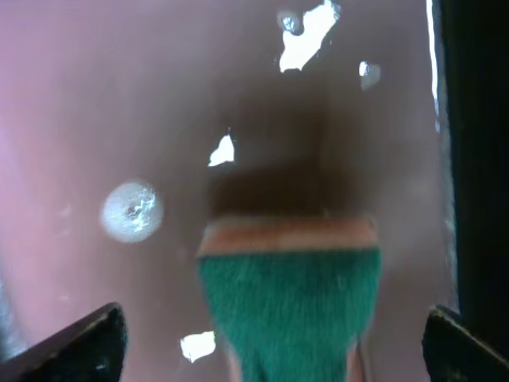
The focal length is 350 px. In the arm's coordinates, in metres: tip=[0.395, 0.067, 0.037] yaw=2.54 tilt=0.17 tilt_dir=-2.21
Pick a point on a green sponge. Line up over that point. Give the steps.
Green sponge: at (290, 298)
Where the gripper would land: (272, 308)
Gap right in the image ≈ 0.005 m
Gap up in the image ≈ 0.003 m
Image right, in the arm's axes = (cos(yaw), sin(yaw)) = (cos(2.54), sin(2.54)) = (-0.824, 0.566)
Image up, in the arm's axes = (-sin(yaw), cos(yaw)) = (-0.566, -0.824)
Move = gap right × image right + gap up × image up = 0.005 × (-0.824, 0.566) + 0.003 × (-0.566, -0.824) = (-0.006, 0.000) m
Target = tip + move = (0.395, 0.067) + (-0.006, 0.000) = (0.389, 0.067) m
Distance to move = √((-0.006)² + 0.000²) = 0.006 m
Lined up to begin with (within 0.02 m)? 0.006 < 0.02, so yes
